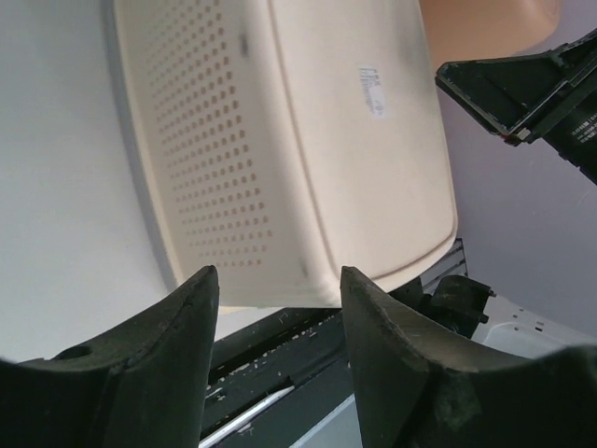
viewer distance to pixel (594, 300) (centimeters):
73.4
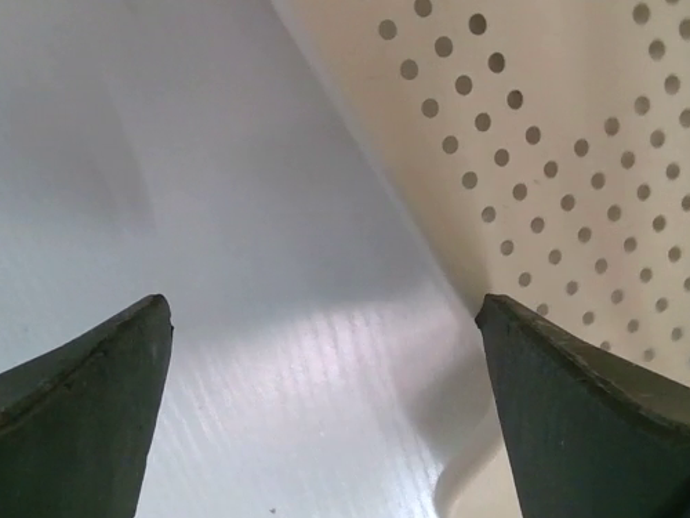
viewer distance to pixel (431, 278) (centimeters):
18.0
